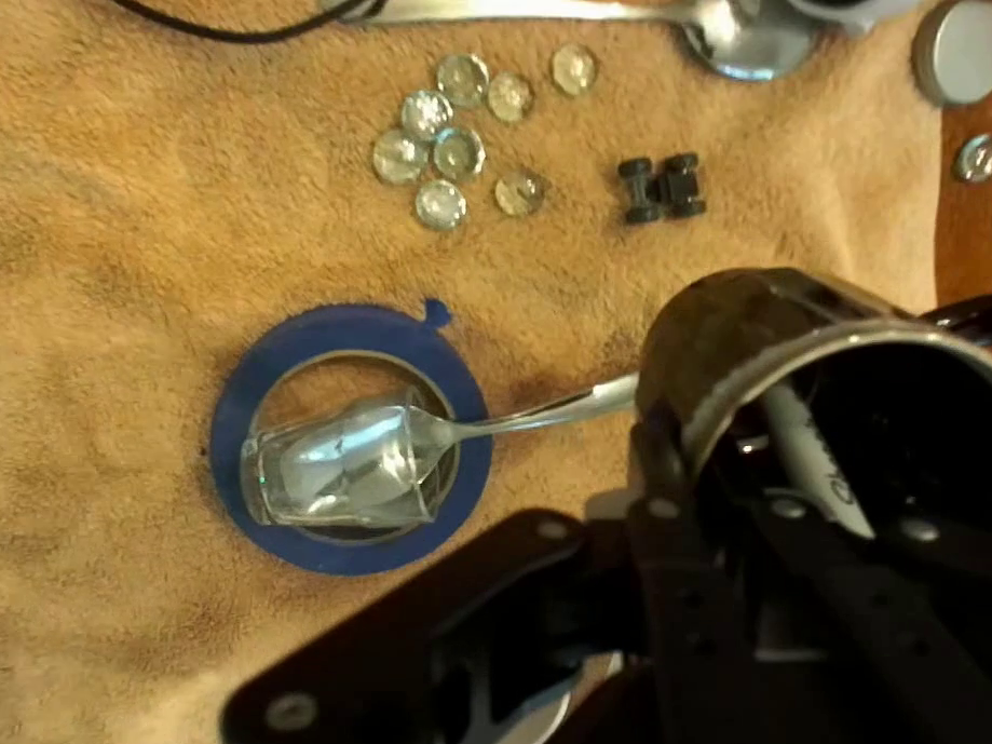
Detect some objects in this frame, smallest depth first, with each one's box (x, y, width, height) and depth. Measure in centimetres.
- white marker: [759, 380, 115, 158], 16.2 cm
- metal spoon: [245, 374, 393, 152], 28.1 cm
- blue tape roll: [209, 300, 282, 276], 29.1 cm
- silver round lid: [400, 90, 53, 53], 29.7 cm
- silver round lid: [436, 54, 54, 54], 29.8 cm
- silver round lid: [371, 128, 59, 57], 30.2 cm
- silver round lid: [487, 72, 47, 52], 30.3 cm
- silver round lid: [552, 44, 45, 53], 30.4 cm
- silver round lid: [432, 127, 54, 55], 30.6 cm
- silver round lid: [416, 180, 51, 51], 30.8 cm
- clear glass bead: [494, 168, 52, 49], 31.5 cm

